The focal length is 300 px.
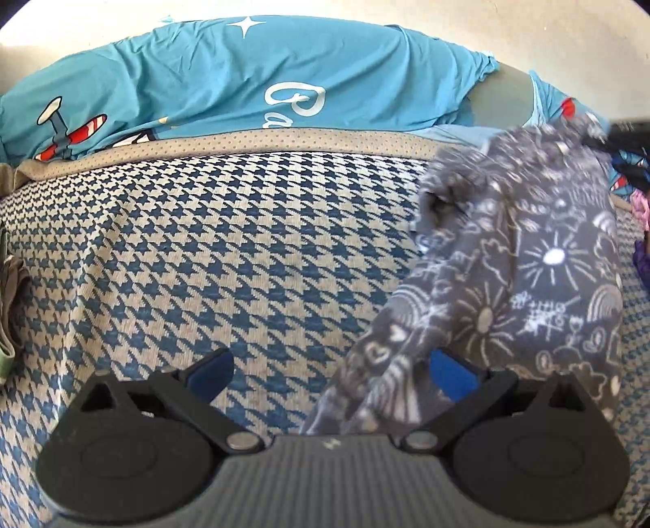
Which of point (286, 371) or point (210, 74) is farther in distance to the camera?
point (210, 74)

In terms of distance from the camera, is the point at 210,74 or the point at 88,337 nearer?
the point at 88,337

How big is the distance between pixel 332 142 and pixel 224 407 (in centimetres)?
31.2

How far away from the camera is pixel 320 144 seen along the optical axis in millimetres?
342

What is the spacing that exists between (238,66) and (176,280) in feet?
0.902

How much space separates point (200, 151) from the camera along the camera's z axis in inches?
12.67

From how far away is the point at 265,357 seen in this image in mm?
182

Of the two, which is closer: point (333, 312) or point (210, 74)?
point (333, 312)

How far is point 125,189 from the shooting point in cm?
26.2

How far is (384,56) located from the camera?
307mm

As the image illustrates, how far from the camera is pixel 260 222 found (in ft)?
0.836

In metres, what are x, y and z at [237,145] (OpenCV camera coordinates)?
(-0.115, -0.163, 0.329)

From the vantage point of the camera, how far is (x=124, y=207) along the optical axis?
0.245 m

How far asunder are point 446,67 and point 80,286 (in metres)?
0.487

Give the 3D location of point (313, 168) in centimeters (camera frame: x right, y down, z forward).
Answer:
(-2.0, -12.1, 31.5)

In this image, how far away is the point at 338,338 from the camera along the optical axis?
19.7 centimetres

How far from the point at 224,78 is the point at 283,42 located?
86 millimetres

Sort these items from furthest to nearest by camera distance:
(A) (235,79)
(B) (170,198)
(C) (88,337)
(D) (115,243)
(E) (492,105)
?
(E) (492,105)
(A) (235,79)
(B) (170,198)
(D) (115,243)
(C) (88,337)

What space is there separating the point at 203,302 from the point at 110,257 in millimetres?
108

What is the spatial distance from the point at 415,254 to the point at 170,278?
0.654 ft

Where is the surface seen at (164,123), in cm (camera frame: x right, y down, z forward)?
(-21.3, -19.8, 30.3)

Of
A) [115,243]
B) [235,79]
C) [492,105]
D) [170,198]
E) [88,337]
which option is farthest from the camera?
[492,105]

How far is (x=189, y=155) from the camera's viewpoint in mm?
322
